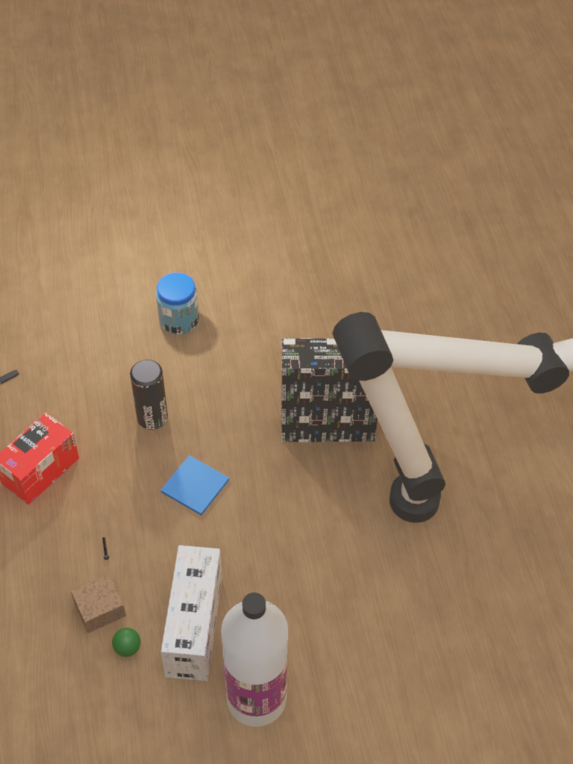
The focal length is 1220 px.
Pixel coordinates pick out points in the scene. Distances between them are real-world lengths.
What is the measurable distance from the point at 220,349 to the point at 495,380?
488mm

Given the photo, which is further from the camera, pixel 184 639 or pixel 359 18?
pixel 359 18

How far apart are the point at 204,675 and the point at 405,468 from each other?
0.431 meters

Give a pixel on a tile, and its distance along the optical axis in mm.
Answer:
(195, 485), 1996 mm

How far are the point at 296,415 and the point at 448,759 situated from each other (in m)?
0.588

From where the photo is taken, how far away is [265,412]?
2.093 metres

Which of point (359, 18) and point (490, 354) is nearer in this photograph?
point (490, 354)

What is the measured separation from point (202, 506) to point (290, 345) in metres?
0.302

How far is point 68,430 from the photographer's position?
1.973 m

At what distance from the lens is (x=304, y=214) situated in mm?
2372

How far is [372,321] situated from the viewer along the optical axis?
159.4cm

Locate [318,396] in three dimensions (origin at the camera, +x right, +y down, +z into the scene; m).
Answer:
(0.051, 0.023, 1.951)

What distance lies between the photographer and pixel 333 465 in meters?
2.030

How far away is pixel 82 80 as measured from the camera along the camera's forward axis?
2.601 metres

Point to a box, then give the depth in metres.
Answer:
(98, 603), 1.832 metres

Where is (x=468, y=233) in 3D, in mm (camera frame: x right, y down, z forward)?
(351, -285, 2346)

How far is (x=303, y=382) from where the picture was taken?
192.0 centimetres

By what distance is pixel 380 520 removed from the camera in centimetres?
196.9

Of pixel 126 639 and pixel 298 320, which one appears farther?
pixel 298 320
